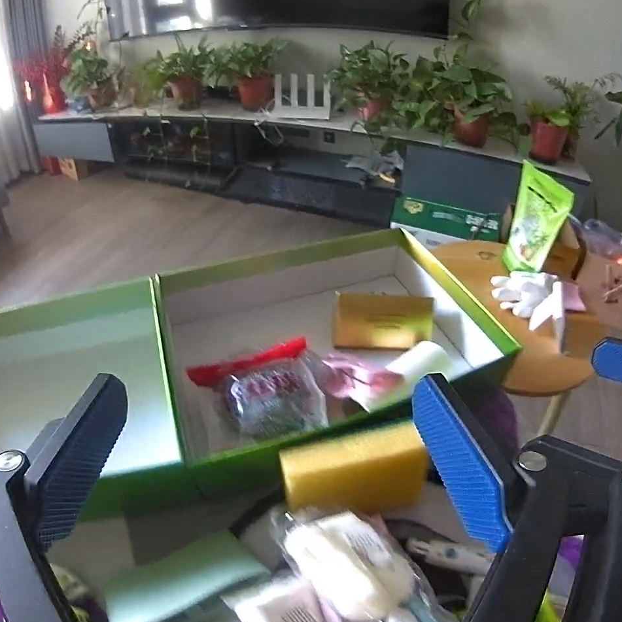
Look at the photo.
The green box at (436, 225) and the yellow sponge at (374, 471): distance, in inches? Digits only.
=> 41.1
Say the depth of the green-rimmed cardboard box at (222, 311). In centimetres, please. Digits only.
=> 42.8
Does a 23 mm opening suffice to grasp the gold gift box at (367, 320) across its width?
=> no
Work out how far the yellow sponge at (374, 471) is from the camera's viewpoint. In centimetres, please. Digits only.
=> 22.2
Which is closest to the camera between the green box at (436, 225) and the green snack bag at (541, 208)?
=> green snack bag
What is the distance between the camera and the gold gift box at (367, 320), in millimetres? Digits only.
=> 373
